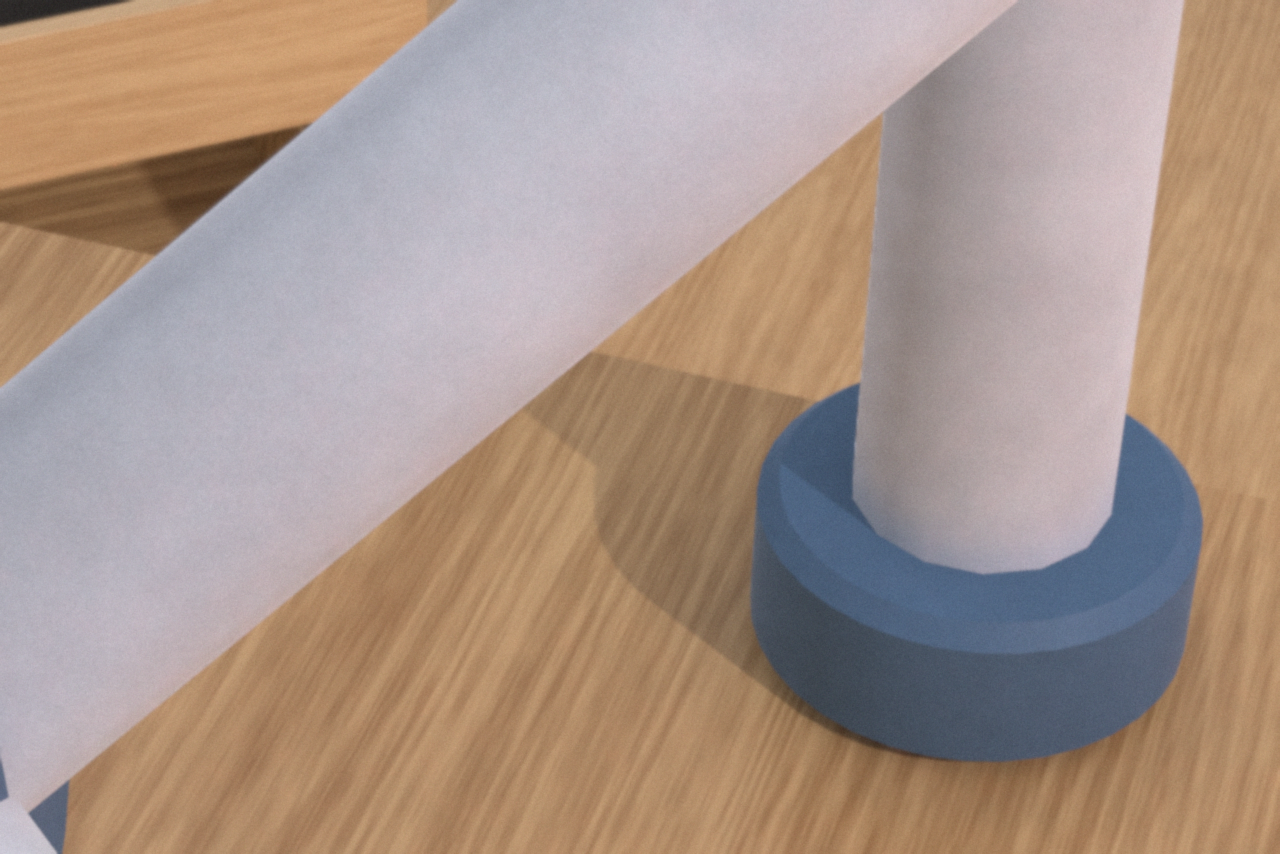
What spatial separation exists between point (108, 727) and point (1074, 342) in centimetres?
20.7

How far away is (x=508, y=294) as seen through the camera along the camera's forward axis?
51.6cm

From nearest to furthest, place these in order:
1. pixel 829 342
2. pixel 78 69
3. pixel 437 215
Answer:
pixel 437 215
pixel 78 69
pixel 829 342

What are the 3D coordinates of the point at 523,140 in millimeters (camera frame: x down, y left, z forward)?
(-39, 16, 510)

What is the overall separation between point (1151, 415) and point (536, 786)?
1453mm

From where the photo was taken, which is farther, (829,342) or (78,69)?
(829,342)

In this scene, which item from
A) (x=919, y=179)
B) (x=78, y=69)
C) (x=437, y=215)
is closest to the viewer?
(x=437, y=215)

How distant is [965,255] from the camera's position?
65.7cm

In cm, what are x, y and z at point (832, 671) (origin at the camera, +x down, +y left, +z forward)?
(4.6, -3.6, 70.6)

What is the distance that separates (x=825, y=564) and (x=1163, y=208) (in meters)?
1.610

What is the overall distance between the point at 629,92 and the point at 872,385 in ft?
0.638

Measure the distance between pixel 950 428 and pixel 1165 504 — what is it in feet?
0.191

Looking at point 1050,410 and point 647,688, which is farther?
point 647,688

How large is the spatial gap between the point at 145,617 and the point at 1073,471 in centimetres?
22.0

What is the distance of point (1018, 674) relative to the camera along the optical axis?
0.692 m

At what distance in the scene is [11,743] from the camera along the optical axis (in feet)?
1.753

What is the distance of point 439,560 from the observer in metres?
0.751

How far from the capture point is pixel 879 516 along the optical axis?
705mm

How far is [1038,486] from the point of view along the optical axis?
0.688 meters

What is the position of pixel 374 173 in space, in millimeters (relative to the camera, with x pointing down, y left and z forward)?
(-35, 36, 516)

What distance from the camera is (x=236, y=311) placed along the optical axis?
1.706 ft

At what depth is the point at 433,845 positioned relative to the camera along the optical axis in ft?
2.262

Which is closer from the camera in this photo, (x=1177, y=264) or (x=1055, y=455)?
(x=1055, y=455)
